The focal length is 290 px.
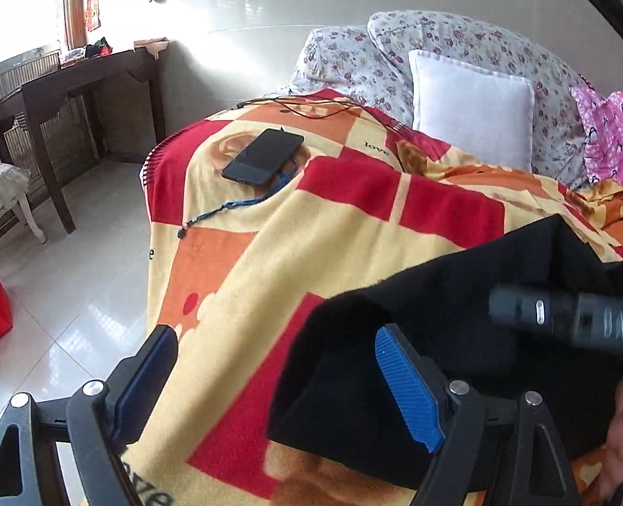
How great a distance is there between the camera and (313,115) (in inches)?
25.66

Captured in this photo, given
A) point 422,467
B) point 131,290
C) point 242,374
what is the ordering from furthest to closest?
point 131,290, point 242,374, point 422,467

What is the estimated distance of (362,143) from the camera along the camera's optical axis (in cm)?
57.6

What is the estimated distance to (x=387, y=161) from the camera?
548 mm

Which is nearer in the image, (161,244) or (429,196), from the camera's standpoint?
(429,196)

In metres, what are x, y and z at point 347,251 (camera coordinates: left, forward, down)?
(-0.033, 0.265, -0.002)

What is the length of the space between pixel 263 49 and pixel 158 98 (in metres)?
0.75

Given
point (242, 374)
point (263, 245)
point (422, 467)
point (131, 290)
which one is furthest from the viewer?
point (131, 290)

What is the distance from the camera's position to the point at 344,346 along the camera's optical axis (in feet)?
0.57

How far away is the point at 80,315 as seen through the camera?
767mm

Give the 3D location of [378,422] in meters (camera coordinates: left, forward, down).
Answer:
(-0.040, 0.138, 0.093)

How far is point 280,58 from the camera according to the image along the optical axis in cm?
110.0

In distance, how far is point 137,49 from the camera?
1.05m

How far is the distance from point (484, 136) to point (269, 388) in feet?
2.48

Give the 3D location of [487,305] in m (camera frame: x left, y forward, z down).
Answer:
(-0.136, 0.190, 0.040)

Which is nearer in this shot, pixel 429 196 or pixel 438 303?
pixel 438 303

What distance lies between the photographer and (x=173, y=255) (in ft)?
1.44

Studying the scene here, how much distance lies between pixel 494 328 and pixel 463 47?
908 millimetres

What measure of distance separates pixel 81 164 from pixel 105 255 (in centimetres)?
129.2

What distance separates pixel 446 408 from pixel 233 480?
133 mm

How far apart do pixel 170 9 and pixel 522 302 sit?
187.6 centimetres

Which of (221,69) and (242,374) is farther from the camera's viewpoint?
(221,69)

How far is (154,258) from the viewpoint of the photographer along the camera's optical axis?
44.6 centimetres
